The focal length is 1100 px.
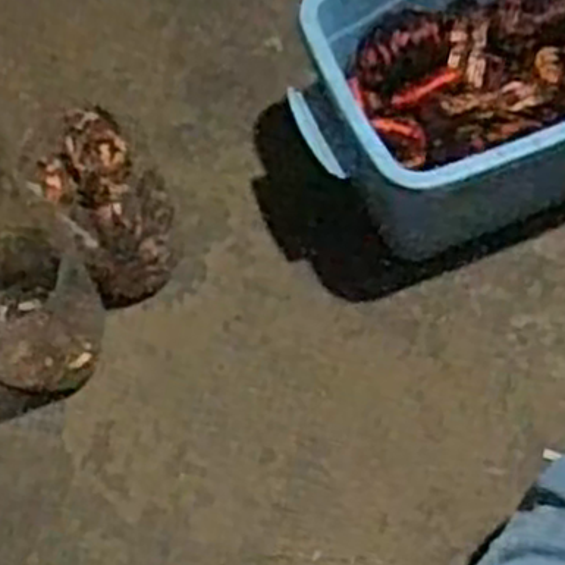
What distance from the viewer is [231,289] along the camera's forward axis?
36.45 inches

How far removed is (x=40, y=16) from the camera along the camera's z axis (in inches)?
40.35

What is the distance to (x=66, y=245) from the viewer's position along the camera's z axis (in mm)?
864

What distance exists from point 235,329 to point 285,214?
4.22 inches

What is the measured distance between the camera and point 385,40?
0.88m

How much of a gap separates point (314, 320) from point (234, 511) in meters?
0.17

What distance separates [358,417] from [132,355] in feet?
0.62

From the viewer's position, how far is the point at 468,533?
0.81 metres

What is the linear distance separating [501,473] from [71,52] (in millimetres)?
519

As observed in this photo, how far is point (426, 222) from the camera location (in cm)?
89.0

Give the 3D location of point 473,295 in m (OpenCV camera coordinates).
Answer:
(0.157, 0.011, 0.903)

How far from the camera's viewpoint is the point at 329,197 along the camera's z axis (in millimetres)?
920

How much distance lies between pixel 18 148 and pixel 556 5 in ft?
1.39

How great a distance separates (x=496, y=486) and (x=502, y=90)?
0.30m

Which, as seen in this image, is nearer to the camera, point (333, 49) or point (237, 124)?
point (333, 49)

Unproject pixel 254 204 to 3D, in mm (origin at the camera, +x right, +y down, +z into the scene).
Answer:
(-23, -65, 958)

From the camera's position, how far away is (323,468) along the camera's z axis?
0.85m

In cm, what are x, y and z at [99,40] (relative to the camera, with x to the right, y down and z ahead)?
(-15.7, -20.8, 101.5)

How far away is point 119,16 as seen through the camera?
1.03 metres

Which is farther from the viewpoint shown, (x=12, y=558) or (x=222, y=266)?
(x=222, y=266)
